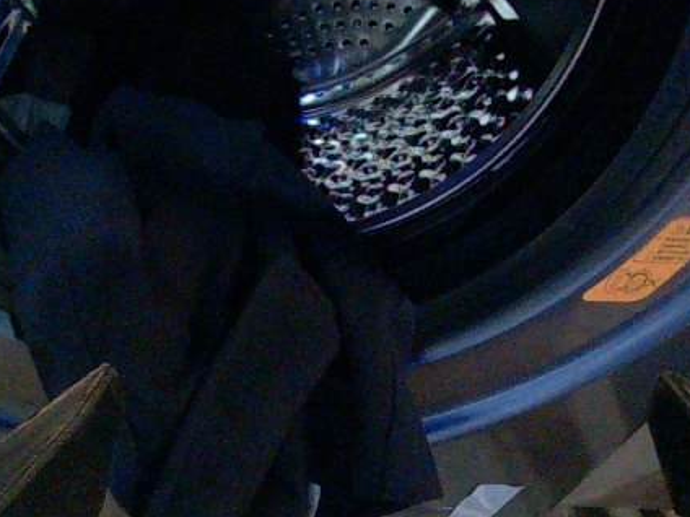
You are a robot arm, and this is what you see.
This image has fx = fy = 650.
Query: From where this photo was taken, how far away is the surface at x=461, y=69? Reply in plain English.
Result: The camera sees the surface at x=461, y=69 at a depth of 69.5 centimeters.
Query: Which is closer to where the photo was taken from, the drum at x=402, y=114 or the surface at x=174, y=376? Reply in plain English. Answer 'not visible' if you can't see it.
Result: Between the drum at x=402, y=114 and the surface at x=174, y=376, the one more in the foreground is the surface at x=174, y=376.
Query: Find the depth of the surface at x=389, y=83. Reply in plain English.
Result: The z-distance from the camera to the surface at x=389, y=83 is 72.6 centimeters.
